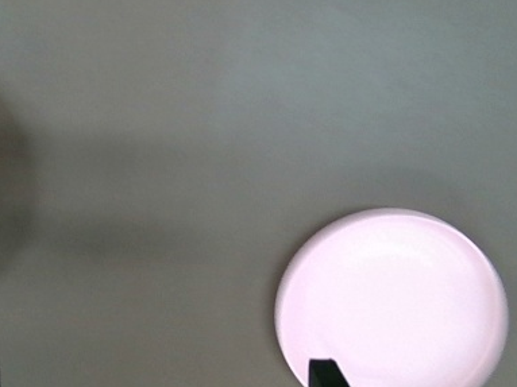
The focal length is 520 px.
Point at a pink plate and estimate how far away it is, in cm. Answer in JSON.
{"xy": [389, 293], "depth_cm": 47.8}
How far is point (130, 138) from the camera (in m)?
0.481
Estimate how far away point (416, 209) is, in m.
0.471
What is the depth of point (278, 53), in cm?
46.0
